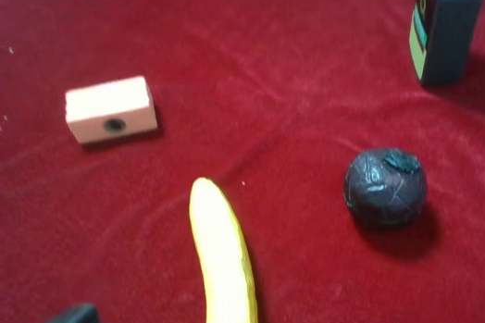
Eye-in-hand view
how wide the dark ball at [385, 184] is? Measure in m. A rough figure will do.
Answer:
0.06 m.
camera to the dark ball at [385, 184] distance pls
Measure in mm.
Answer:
371 mm.
